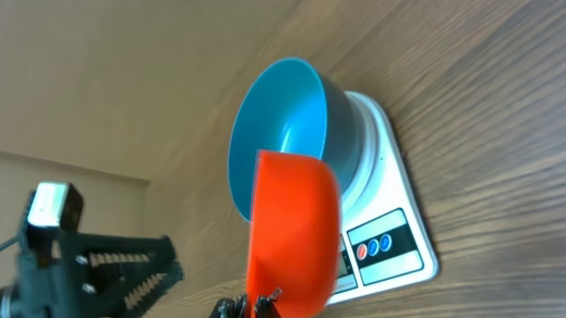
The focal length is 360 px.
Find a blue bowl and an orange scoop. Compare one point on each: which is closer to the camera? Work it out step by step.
Blue bowl: pixel (294, 118), depth: about 40.8 cm
Orange scoop: pixel (294, 229), depth: about 10.8 cm
Compare the depths: 10.8 < 40.8
Closer: orange scoop
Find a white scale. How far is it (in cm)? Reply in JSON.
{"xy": [386, 260], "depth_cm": 31.6}
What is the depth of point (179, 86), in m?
0.677
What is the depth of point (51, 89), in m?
0.655
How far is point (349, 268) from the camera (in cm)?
35.0
